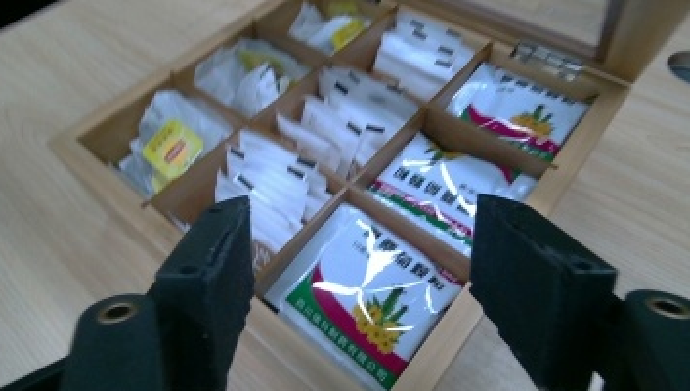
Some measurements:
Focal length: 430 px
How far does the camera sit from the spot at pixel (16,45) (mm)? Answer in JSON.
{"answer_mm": 397}

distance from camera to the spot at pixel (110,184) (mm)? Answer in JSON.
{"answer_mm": 205}

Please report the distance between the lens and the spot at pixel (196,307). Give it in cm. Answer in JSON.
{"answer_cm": 6.7}

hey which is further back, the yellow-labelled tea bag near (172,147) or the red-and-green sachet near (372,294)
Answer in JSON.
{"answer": "yellow-labelled tea bag"}

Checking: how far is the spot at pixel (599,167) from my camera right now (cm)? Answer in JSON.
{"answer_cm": 30.0}

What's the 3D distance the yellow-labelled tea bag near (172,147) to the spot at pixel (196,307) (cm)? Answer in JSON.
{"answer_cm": 18.8}

